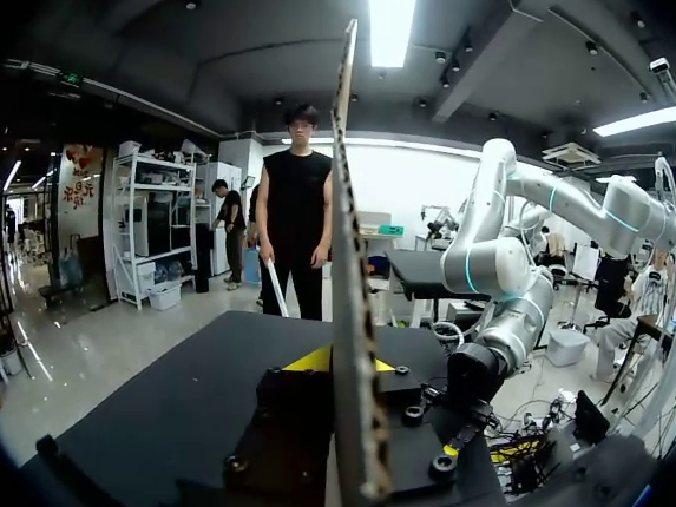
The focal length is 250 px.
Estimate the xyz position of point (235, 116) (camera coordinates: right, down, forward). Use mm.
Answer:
(-2022, -2705, 4065)

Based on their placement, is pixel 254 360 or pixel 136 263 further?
pixel 136 263

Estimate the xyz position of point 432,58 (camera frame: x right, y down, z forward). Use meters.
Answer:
(1.266, -2.653, 2.421)

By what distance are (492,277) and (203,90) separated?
4465mm

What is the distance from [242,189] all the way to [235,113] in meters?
1.623

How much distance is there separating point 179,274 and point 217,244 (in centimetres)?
94.7

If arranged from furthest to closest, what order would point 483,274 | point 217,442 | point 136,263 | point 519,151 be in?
point 519,151 > point 136,263 > point 483,274 > point 217,442

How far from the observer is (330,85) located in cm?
352.7

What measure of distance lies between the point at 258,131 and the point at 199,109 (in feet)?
4.863

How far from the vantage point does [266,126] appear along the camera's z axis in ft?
14.488

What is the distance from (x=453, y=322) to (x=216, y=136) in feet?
17.161

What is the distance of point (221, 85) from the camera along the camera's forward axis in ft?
10.603

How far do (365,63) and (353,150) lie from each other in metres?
1.982

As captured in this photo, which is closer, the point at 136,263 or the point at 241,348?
the point at 241,348

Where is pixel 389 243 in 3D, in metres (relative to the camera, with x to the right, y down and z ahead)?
(0.975, -0.191, 4.616)

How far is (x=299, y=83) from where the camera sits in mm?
3449

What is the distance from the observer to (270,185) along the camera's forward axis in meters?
1.176

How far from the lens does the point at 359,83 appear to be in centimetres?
339.7

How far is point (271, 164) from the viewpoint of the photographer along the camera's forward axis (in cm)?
116.5

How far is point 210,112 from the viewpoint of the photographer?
3368 millimetres

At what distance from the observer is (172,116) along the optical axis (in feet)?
9.295

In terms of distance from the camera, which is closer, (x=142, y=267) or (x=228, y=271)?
(x=142, y=267)

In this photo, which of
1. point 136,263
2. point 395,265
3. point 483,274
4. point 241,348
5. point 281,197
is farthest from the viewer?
point 136,263
